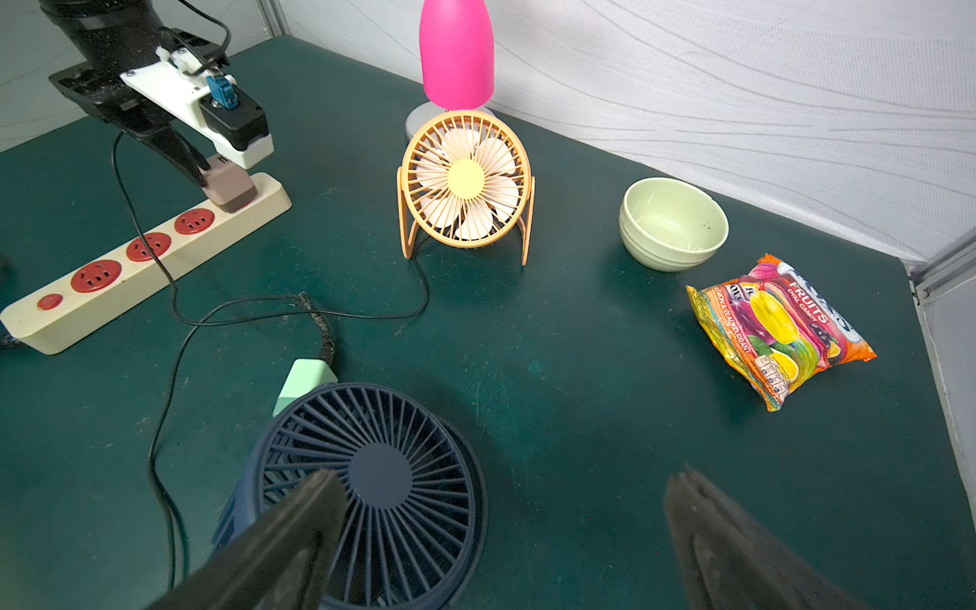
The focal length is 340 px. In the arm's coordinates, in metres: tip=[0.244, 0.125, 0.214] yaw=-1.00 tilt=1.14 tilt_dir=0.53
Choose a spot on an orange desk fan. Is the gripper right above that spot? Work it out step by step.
Orange desk fan: pixel (465, 183)
Where the gripper would land: (479, 553)
Error right in the image ≈ -0.029 m
Error up in the image ≈ 0.292 m
Image right, in the arm's axes = (cos(yaw), sin(yaw)) = (cos(-1.00), sin(-1.00)) = (0.540, -0.841)
Image up, in the arm's axes = (-sin(yaw), cos(yaw)) = (0.841, 0.540)
Move = error right × image right + error up × image up = -0.029 × (0.540, -0.841) + 0.292 × (0.841, 0.540) = (0.230, 0.182) m
Goal = tip + move = (0.244, 0.125) + (0.230, 0.182) = (0.474, 0.307) m
Length of the move = √(0.230² + 0.182²) = 0.293 m
Lined up (within 0.02 m)? 0.293 ≥ 0.02, so no
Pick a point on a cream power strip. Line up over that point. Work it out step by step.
Cream power strip: pixel (99, 288)
Where the gripper would land: (479, 553)
Error right in the image ≈ -0.368 m
Error up in the image ≈ 0.186 m
Image right, in the arm's axes = (cos(yaw), sin(yaw)) = (cos(-1.00), sin(-1.00)) = (0.540, -0.841)
Image up, in the arm's axes = (-sin(yaw), cos(yaw)) = (0.841, 0.540)
Move = error right × image right + error up × image up = -0.368 × (0.540, -0.841) + 0.186 × (0.841, 0.540) = (-0.042, 0.410) m
Goal = tip + move = (0.244, 0.125) + (-0.042, 0.410) = (0.202, 0.535) m
Length of the move = √((-0.042)² + 0.410²) = 0.412 m
Already lined up (within 0.02 m)? 0.412 ≥ 0.02, so no
